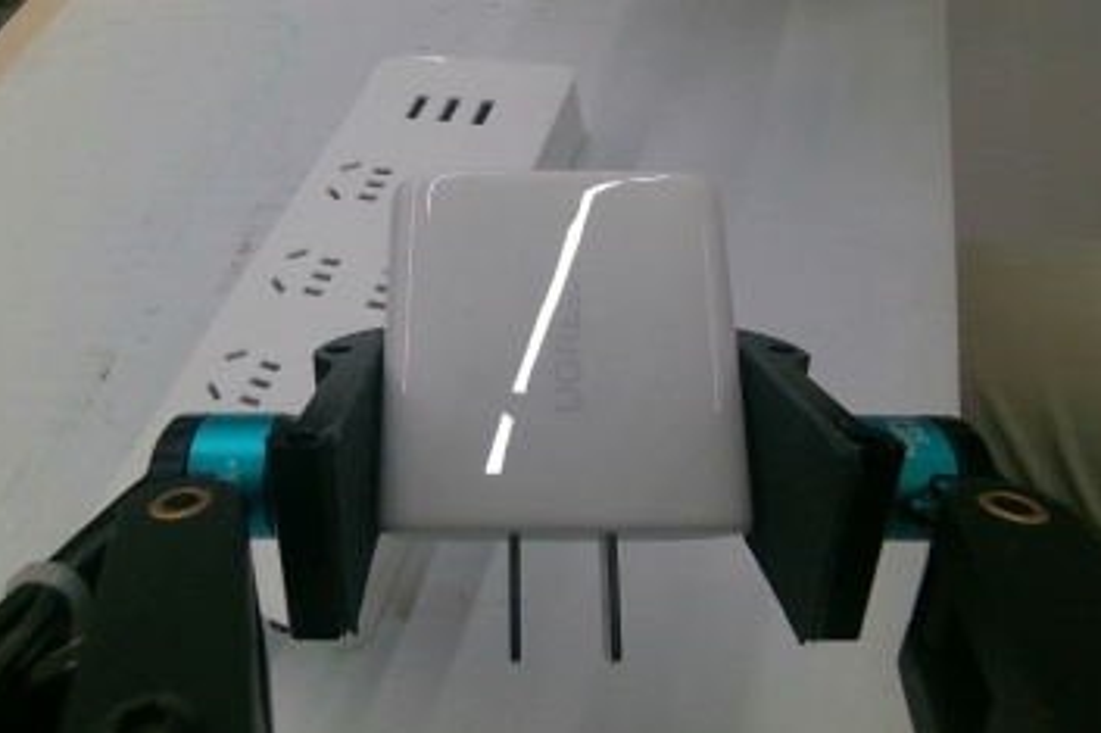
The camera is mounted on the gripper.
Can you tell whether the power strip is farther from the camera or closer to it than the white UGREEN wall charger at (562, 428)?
Farther.
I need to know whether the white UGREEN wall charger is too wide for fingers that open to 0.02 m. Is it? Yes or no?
Yes.
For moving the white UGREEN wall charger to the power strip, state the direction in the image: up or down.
Up.
